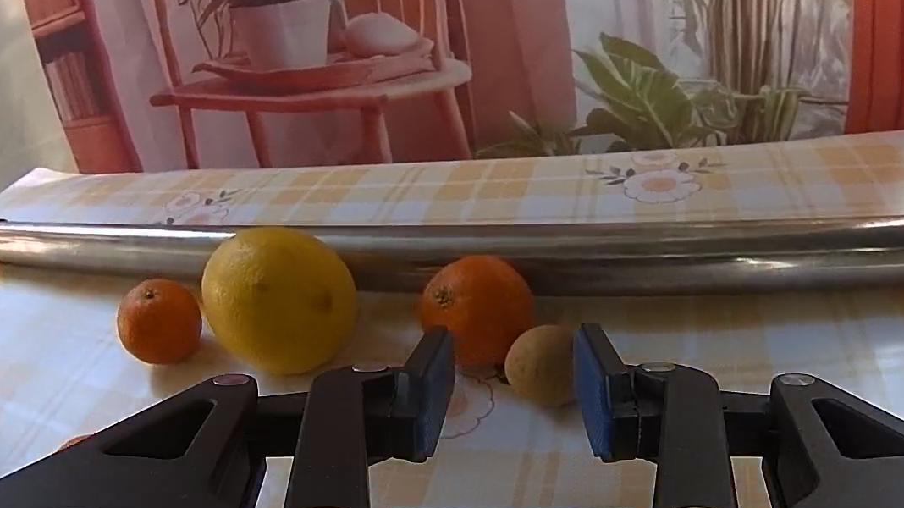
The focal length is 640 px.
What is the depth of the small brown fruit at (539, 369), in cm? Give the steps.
Real size ≈ 2.5 cm
Opposite edges: (539, 326), (539, 405)
Size in pixels = 405 - 326 = 79 px
Distance = focal length * real size / size in pixels = 640 * 2.5 / 79 = 20.3 cm
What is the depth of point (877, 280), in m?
0.208
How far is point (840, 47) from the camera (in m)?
0.537
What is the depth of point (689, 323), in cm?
21.9
